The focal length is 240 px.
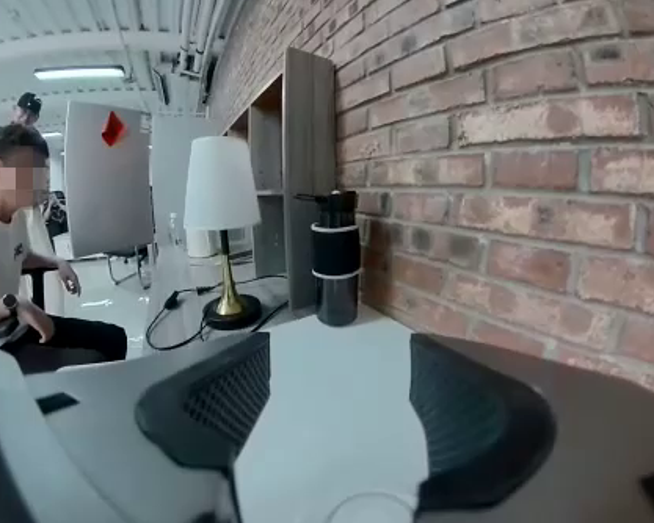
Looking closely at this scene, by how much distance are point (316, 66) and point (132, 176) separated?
4.422ft

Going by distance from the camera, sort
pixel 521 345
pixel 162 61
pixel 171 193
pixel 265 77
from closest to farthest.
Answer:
pixel 521 345, pixel 265 77, pixel 171 193, pixel 162 61

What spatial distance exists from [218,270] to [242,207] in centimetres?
46.3

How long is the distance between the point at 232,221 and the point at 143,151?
134.9 cm

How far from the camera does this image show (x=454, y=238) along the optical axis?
1.076ft

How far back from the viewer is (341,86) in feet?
1.507

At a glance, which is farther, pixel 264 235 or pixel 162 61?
pixel 162 61

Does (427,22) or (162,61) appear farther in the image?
(162,61)

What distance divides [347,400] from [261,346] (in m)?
0.253

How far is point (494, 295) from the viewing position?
28.9 cm

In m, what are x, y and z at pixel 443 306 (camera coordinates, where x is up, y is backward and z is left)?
(-0.077, -0.366, -0.188)

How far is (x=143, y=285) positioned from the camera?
91.06 inches

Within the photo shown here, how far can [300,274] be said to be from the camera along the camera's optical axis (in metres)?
0.549

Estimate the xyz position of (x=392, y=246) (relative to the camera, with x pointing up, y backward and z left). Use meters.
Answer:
(0.027, -0.439, -0.125)

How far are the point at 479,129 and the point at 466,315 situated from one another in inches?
10.68

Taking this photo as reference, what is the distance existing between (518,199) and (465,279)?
0.137m

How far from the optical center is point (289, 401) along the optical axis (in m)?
0.292

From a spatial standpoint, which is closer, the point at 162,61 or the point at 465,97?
the point at 465,97

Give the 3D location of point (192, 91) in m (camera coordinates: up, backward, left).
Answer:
(2.465, -2.699, 2.061)

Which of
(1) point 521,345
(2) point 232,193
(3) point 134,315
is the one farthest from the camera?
(3) point 134,315

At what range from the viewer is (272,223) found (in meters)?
0.732

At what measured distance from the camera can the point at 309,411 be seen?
0.277 m

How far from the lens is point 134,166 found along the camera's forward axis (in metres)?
1.126
